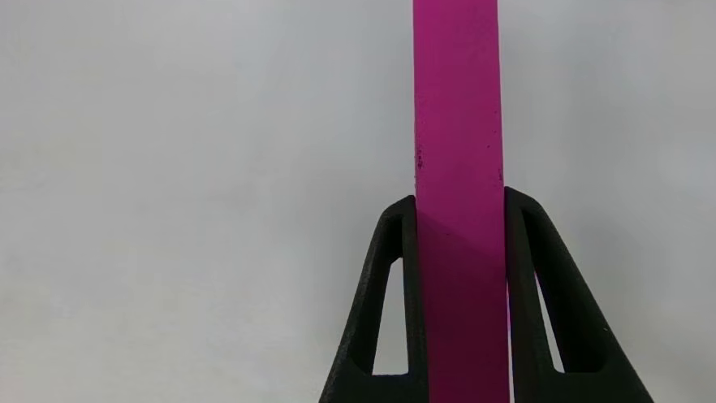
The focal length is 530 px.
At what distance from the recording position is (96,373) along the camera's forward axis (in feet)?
0.65

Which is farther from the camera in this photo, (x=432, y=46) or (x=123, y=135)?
(x=123, y=135)

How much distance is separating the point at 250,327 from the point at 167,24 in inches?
4.81

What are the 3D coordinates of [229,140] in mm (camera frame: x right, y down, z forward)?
(-48, -23, 209)

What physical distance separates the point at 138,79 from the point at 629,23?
0.19 meters

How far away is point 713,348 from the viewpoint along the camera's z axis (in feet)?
0.58

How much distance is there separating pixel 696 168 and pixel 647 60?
0.05m

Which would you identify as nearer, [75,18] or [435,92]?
[435,92]

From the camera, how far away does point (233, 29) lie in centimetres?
21.7

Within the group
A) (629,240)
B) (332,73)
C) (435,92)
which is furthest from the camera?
(332,73)

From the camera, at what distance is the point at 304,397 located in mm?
189

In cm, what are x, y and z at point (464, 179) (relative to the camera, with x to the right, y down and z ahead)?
(2.4, -0.5, 11.8)

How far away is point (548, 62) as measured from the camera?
20.2cm

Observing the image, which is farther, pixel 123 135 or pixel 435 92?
pixel 123 135

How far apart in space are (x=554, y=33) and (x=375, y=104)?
0.08 metres

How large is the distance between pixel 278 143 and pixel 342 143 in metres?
0.03

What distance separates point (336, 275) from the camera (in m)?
0.20

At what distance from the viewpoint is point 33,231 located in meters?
0.21

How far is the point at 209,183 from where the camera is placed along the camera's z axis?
207 mm

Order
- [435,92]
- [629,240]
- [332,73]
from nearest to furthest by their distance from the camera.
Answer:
[435,92] → [629,240] → [332,73]

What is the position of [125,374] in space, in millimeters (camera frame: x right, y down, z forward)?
(-83, 63, 197)

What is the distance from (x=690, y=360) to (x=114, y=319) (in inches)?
8.33

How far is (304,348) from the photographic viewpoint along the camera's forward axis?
192 millimetres
